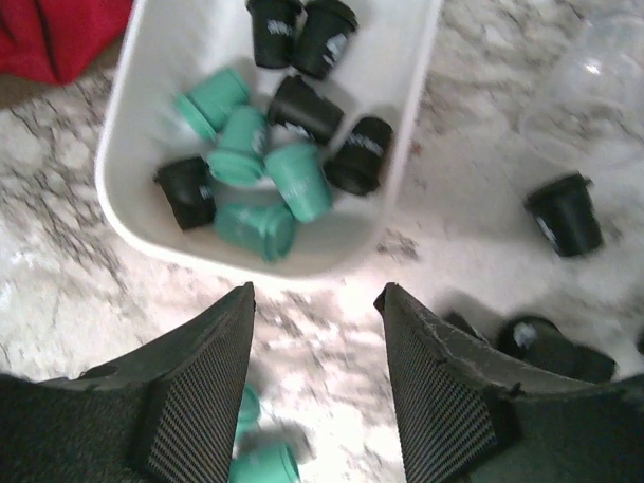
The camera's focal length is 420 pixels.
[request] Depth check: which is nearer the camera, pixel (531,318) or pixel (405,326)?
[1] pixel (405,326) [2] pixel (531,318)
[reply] [1]
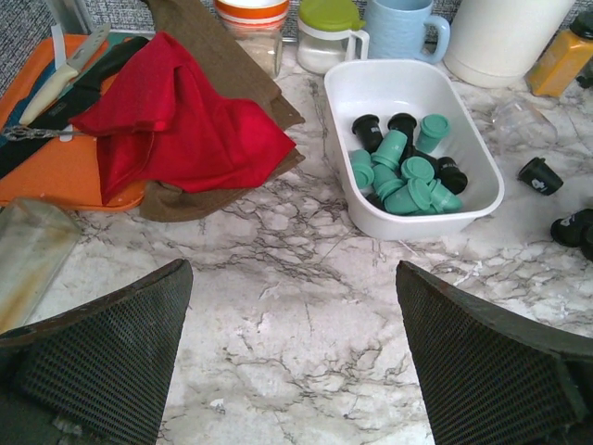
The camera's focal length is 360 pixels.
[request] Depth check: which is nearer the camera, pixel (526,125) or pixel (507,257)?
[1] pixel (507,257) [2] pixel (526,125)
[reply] [1]
